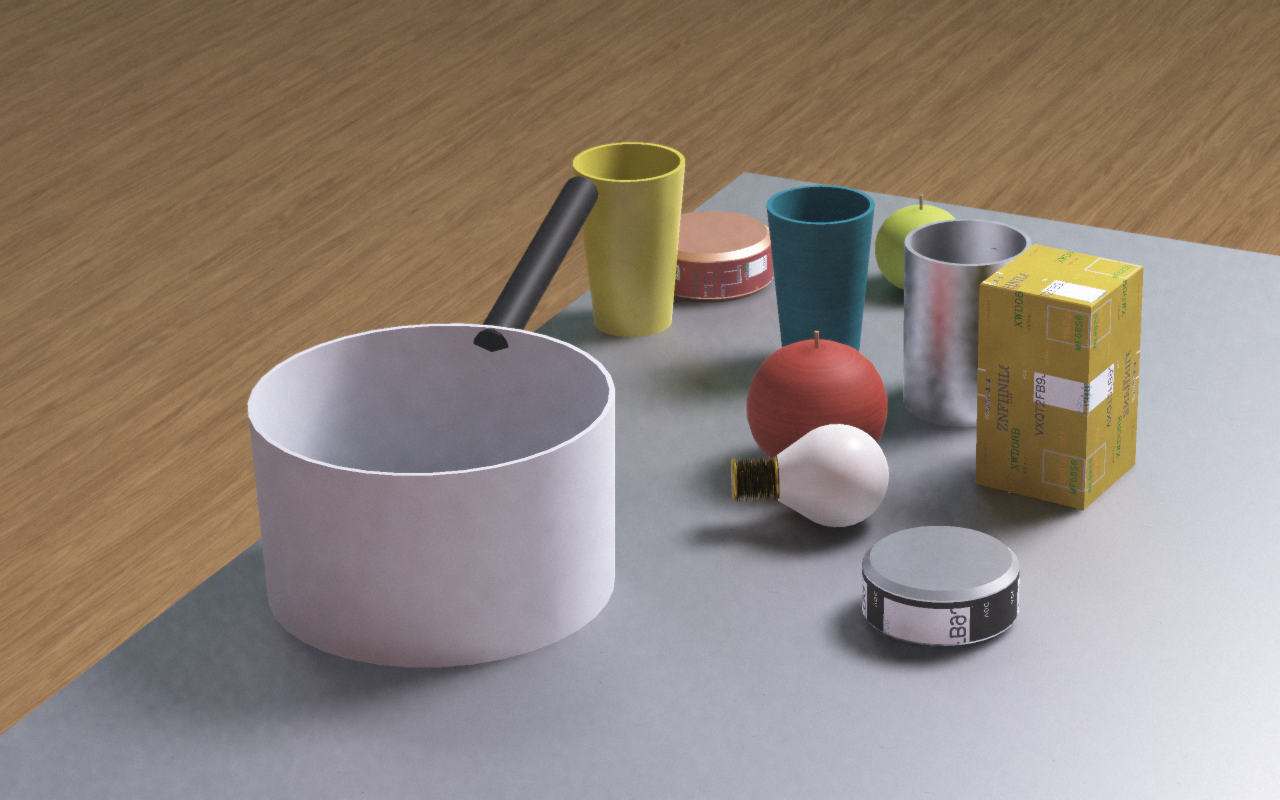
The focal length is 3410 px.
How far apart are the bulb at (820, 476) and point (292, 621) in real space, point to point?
31 cm
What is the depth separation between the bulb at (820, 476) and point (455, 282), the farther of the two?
216 cm
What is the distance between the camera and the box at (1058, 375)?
195 cm
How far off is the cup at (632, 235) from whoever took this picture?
218 cm
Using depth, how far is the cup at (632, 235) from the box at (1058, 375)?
35 cm
